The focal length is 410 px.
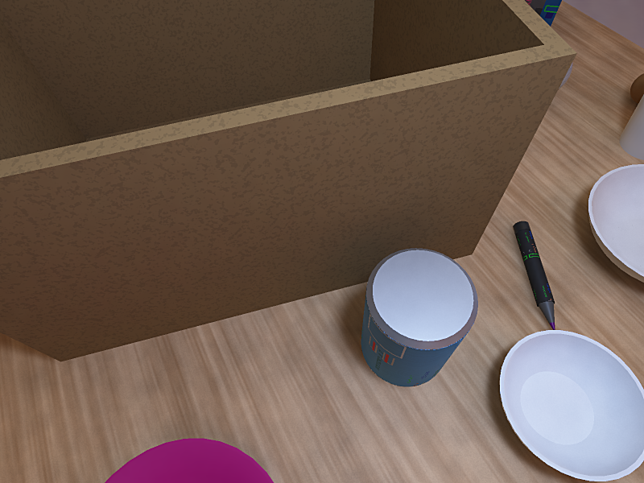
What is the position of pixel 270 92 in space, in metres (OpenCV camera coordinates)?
(-0.067, -0.194, 0.536)

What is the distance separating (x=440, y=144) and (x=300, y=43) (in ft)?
1.00

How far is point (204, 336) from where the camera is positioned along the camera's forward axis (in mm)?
381

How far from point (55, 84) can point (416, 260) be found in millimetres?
439

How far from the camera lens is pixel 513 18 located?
25.1cm

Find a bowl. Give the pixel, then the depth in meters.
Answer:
(574, 405), 0.332 meters

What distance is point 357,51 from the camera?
0.52 metres

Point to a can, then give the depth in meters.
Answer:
(415, 315), 0.267 meters

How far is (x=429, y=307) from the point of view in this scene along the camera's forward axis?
0.882 feet

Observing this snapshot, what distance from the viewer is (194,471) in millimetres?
313

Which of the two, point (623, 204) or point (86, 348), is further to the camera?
point (623, 204)

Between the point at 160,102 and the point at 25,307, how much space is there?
12.11 inches

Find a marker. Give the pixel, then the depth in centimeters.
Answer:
(535, 270), 38.5 centimeters

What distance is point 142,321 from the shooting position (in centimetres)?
35.1

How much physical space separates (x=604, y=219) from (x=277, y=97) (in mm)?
404

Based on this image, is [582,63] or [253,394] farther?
[582,63]

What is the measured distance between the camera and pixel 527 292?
38.9cm

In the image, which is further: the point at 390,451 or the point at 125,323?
the point at 125,323

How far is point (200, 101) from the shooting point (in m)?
0.52

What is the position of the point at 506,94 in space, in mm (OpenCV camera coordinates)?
(107, -85, 239)
